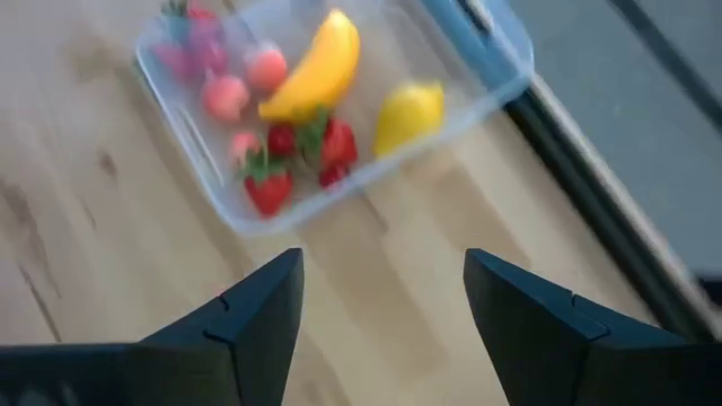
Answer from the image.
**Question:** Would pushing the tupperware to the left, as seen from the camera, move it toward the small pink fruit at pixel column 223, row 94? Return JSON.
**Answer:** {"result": "yes"}

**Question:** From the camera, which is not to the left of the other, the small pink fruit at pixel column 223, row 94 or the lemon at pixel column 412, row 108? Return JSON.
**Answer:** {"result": "the lemon"}

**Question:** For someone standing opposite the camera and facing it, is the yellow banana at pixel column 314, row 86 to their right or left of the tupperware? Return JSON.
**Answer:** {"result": "right"}

